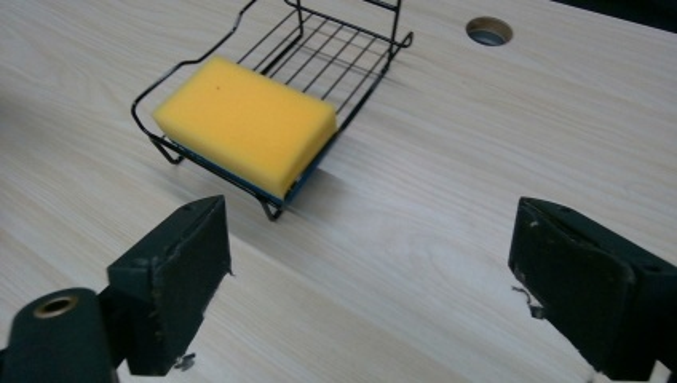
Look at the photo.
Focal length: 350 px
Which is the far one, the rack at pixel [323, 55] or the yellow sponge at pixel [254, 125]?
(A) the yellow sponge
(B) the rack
(B)
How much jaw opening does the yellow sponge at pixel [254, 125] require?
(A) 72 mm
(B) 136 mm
(A)
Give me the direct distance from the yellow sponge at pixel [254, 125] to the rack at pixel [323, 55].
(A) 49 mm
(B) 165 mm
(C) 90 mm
(B)
